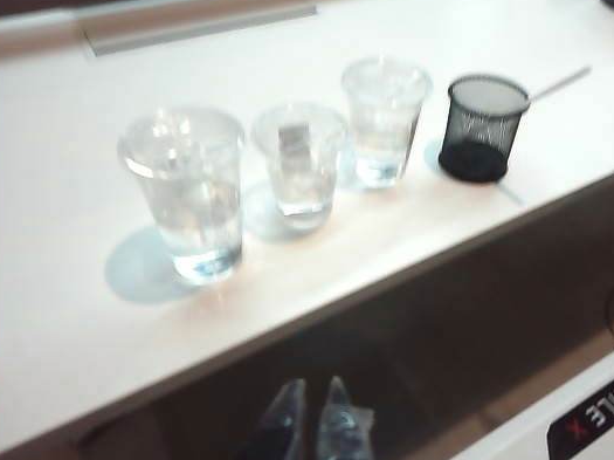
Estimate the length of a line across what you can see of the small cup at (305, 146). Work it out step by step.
Actual span ≈ 11.5 cm
Edge pixels: (290, 104), (329, 212)
Span in the image = √((329 - 290)² + (212 - 104)²) = 115 px
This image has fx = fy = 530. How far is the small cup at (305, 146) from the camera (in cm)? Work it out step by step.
Depth = focal length · actual span / span in the image = 530 · 11.5 / 115 = 53.0 cm
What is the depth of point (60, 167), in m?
0.603
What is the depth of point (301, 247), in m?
0.536
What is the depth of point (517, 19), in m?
0.982
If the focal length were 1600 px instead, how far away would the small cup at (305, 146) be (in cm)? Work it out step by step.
Depth = focal length · actual span / span in the image = 1600 · 11.5 / 115 = 160.0 cm
